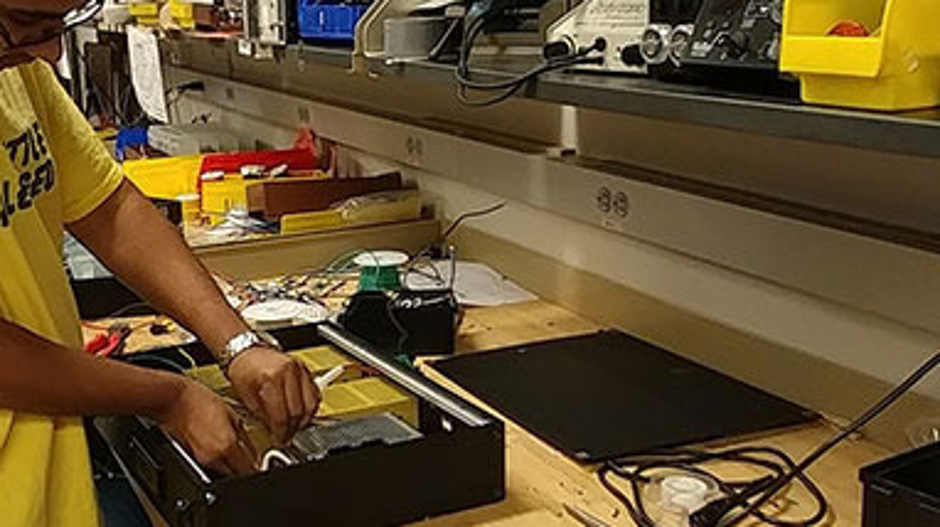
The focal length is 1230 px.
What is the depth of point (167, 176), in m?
2.98
